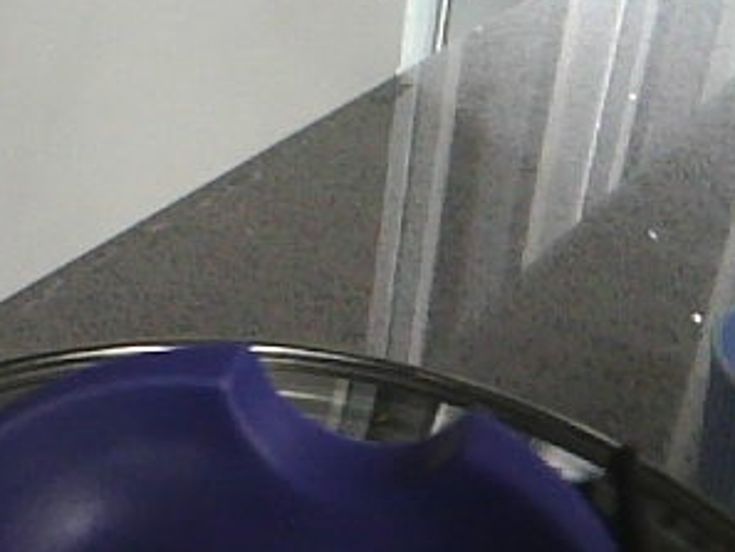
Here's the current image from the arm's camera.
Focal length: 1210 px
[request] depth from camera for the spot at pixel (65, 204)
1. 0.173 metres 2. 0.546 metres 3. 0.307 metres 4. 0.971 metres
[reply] 2
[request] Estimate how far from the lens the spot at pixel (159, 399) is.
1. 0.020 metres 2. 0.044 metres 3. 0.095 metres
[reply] 3
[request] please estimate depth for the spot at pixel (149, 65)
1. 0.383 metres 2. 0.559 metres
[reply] 2
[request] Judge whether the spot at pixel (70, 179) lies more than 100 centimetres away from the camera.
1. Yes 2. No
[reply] 2
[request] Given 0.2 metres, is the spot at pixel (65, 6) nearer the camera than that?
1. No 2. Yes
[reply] 1
